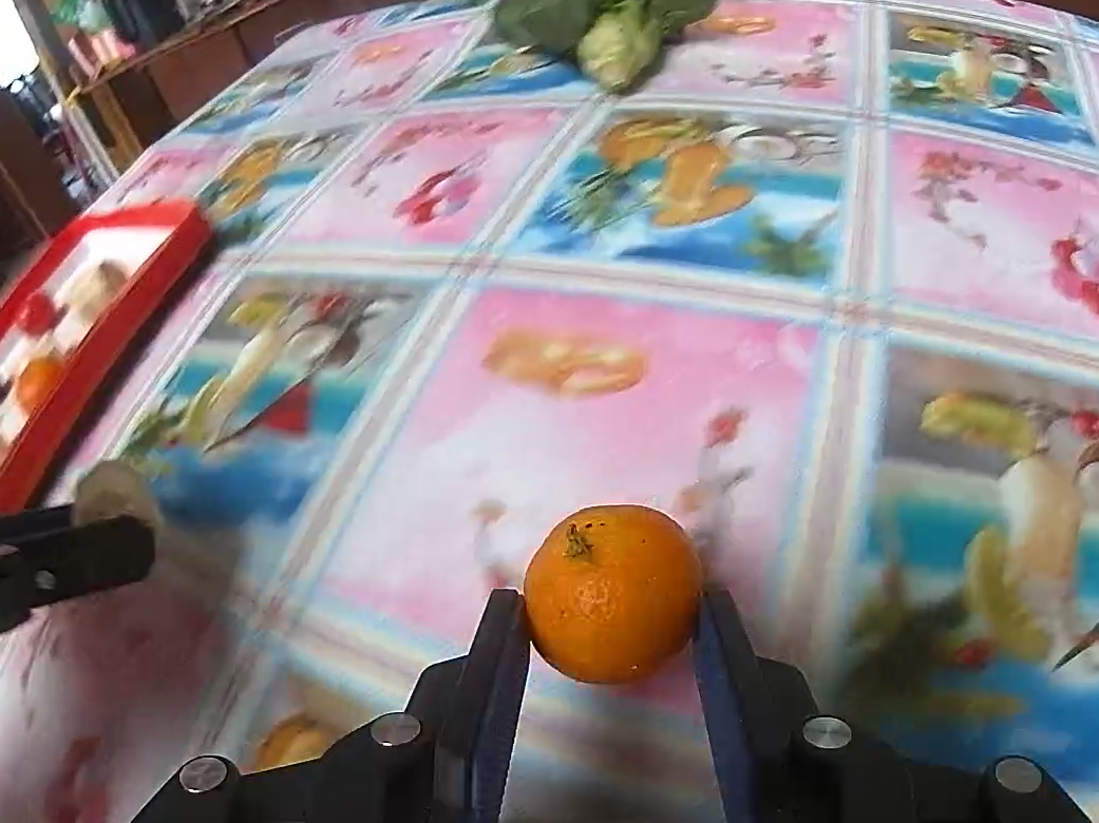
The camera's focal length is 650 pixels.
Q1. For a robot that picked up the orange at (x=611, y=590), which way would it carry it to reach the red-rimmed white tray at (x=148, y=232), left or right in the frame?
A1. left

Q2. Imagine the robot picked up the red-rimmed white tray at (x=148, y=232) and placed it at the orange at (x=611, y=590). Would it have moved the object closer to the camera or farther from the camera?
A2. closer

Q3. Is the orange at (x=611, y=590) thinner than 2 centimeters in width? True or false?
A3. false

